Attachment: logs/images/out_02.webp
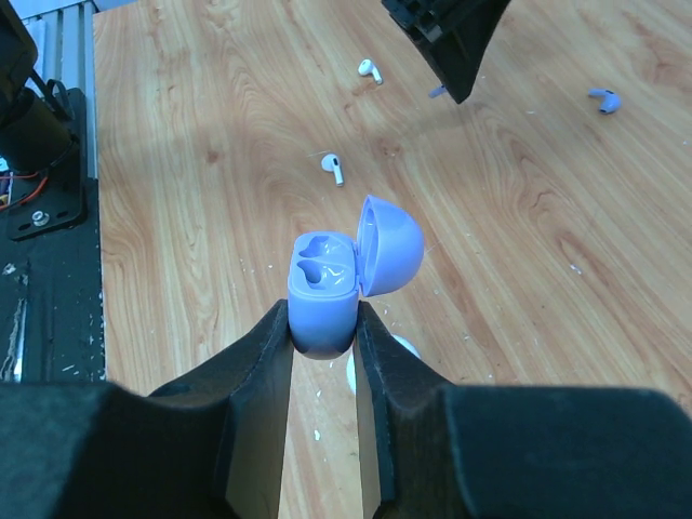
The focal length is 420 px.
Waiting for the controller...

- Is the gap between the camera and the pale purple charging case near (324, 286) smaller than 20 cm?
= yes
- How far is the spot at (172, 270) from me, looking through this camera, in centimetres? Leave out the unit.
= 34.8
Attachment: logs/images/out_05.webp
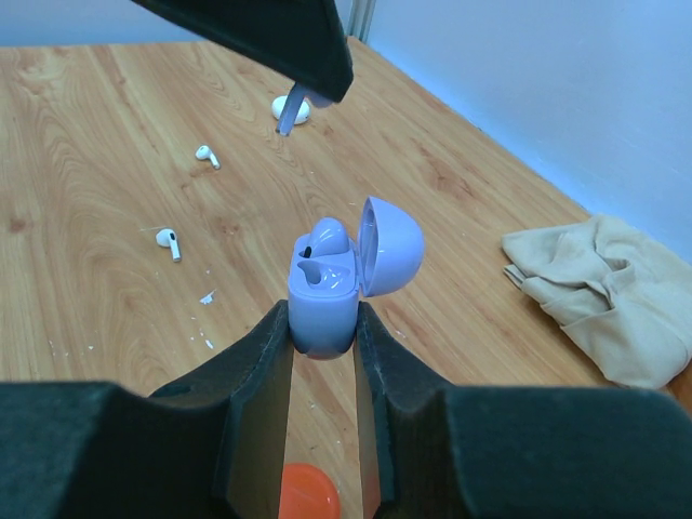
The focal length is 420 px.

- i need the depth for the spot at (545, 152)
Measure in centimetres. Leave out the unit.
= 60.0
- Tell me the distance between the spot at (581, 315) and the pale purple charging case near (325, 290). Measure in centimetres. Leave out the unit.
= 31.3
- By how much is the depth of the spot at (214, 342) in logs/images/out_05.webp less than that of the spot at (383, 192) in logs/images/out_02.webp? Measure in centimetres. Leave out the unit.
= 5.2
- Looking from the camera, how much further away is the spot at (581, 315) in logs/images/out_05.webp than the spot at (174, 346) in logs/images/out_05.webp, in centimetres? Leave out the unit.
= 4.8
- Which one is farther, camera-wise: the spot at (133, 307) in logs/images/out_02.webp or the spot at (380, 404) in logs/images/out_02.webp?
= spot at (133, 307) in logs/images/out_02.webp
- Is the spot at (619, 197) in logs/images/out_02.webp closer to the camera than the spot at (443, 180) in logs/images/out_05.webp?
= yes
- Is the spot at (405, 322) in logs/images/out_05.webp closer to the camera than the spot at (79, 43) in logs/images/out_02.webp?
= yes
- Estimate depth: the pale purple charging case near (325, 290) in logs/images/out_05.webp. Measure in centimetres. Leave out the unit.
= 11.5
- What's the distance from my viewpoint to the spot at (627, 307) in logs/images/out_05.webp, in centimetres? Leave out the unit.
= 34.0
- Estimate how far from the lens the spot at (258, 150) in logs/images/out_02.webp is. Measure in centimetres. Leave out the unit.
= 40.6
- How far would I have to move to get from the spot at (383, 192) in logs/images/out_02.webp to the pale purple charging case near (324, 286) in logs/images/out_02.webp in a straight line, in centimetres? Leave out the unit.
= 25.5
